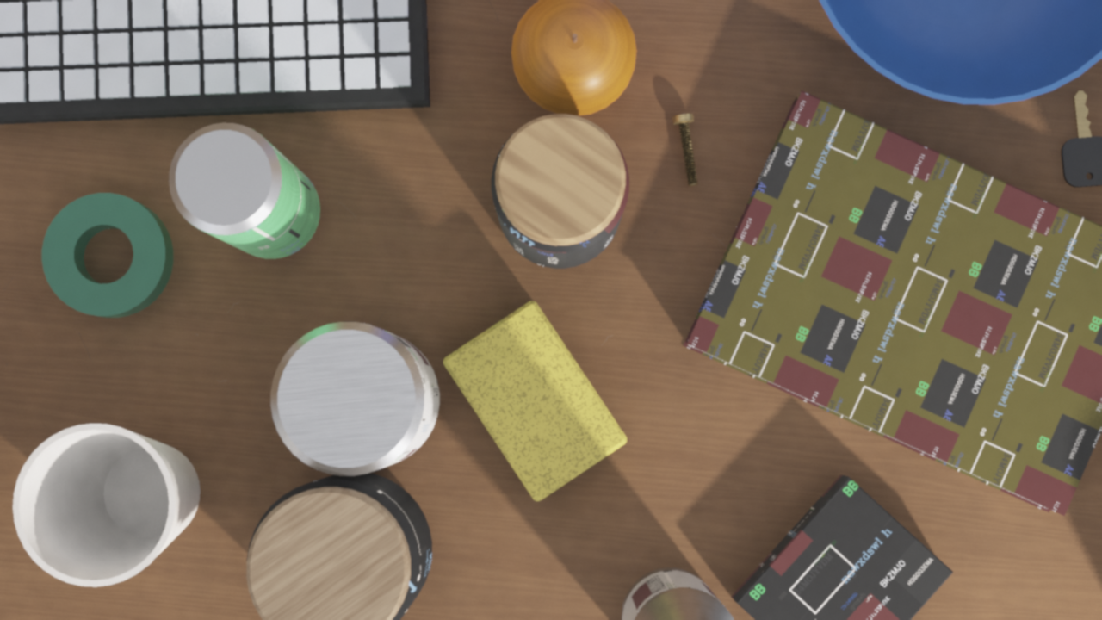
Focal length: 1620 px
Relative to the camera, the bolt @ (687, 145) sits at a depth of 884 mm.
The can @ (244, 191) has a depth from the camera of 757 mm.
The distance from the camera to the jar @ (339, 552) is 768 mm.
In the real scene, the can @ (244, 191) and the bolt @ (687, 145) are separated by 254 mm, point to point.
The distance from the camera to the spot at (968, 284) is 860 mm.
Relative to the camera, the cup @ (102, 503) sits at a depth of 874 mm.
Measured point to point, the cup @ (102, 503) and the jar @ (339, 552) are 178 mm apart.
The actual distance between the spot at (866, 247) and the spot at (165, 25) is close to 397 mm.
